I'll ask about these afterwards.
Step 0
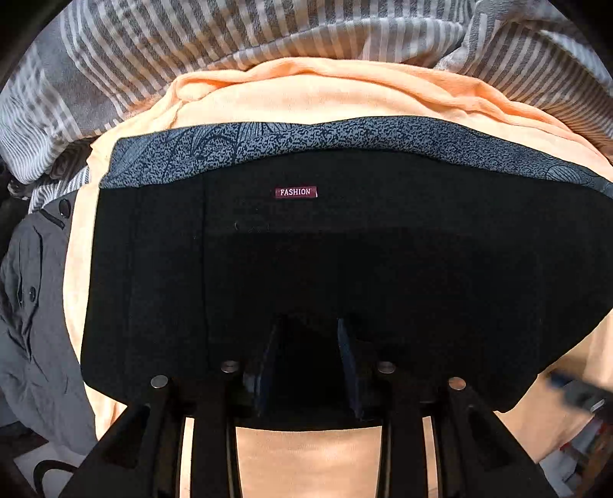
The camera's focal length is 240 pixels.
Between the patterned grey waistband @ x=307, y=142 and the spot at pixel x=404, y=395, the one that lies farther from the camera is the patterned grey waistband @ x=307, y=142.
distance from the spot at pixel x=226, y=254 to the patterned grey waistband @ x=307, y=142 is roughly 10.0 cm
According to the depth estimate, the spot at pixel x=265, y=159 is 16.2 cm from the camera.
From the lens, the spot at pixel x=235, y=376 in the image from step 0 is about 7.6 cm away.
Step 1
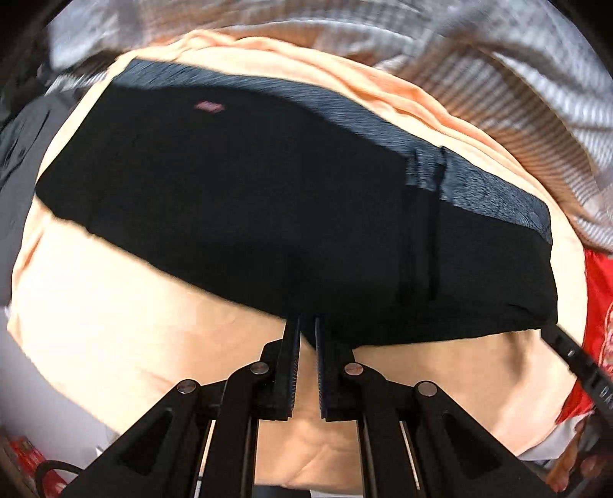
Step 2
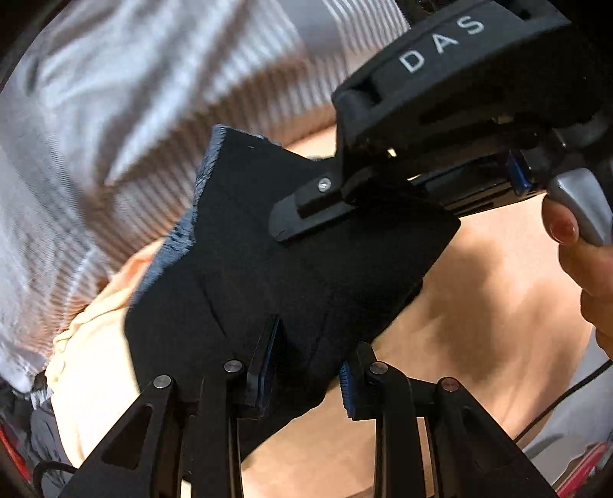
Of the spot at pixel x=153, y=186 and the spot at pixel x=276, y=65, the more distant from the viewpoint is the spot at pixel x=153, y=186.
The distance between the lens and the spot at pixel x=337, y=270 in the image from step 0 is 14.2 cm.
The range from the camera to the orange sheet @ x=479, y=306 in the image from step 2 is 16.6 cm.
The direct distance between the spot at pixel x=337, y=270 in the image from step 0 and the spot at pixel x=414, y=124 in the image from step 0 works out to 13.7 cm.
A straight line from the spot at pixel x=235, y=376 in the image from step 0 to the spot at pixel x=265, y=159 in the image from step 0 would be 14.6 cm long.
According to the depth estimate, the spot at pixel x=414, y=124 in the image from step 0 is 15.2 cm from the camera.
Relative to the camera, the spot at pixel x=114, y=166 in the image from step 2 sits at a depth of 16.0 cm.
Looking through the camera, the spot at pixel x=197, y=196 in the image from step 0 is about 16.0 cm away.
